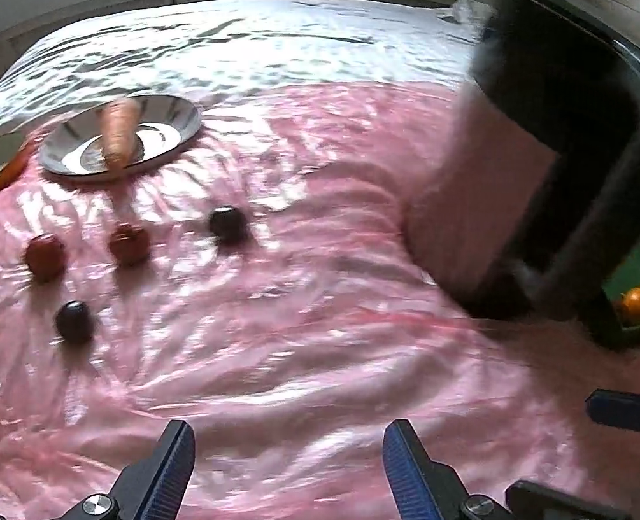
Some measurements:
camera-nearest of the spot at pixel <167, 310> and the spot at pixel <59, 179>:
the spot at pixel <167, 310>
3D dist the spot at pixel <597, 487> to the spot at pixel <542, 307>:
119 mm
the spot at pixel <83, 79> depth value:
515 mm
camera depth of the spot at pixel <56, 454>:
158 mm
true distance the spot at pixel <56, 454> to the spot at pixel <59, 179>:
283 mm
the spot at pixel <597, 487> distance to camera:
162 mm
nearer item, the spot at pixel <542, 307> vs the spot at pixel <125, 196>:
the spot at pixel <542, 307>
